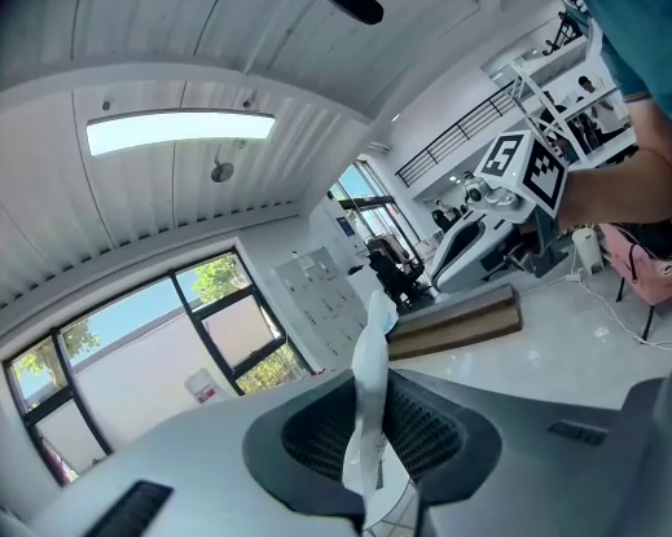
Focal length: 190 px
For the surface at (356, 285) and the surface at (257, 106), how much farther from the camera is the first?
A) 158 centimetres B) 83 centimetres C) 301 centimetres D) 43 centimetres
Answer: A) 158 centimetres
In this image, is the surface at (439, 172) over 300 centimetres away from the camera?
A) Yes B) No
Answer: A) Yes
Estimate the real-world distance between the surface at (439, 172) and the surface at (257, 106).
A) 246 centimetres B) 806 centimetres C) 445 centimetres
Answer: B) 806 centimetres
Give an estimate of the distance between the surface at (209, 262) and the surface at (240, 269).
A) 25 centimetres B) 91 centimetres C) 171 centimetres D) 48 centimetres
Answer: D) 48 centimetres
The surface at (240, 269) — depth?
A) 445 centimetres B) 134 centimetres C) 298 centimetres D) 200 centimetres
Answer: C) 298 centimetres
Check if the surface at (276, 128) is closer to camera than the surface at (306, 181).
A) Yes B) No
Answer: A) Yes
